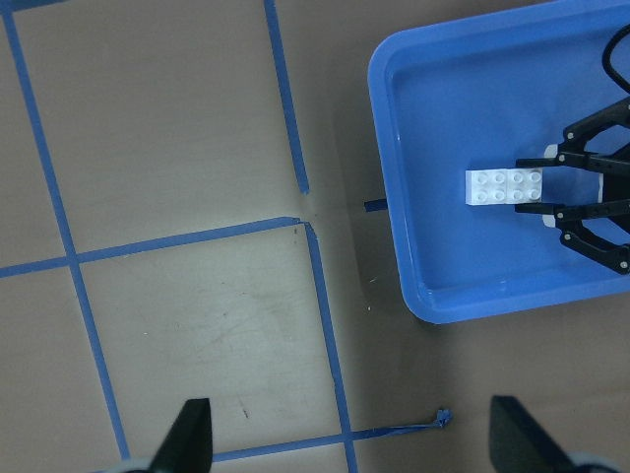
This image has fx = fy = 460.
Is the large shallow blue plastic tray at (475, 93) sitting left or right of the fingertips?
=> right
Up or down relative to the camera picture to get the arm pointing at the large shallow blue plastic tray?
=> up
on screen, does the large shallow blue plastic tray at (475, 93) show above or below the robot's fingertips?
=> above
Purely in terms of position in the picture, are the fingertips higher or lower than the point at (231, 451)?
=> higher
